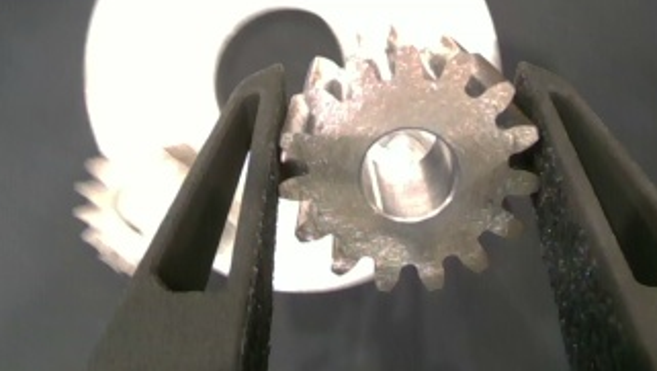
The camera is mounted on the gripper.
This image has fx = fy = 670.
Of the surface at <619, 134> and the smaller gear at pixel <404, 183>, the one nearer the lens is the smaller gear at pixel <404, 183>.
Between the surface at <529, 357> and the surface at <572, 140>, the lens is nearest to the surface at <572, 140>.
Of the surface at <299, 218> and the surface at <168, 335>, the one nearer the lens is the surface at <168, 335>.
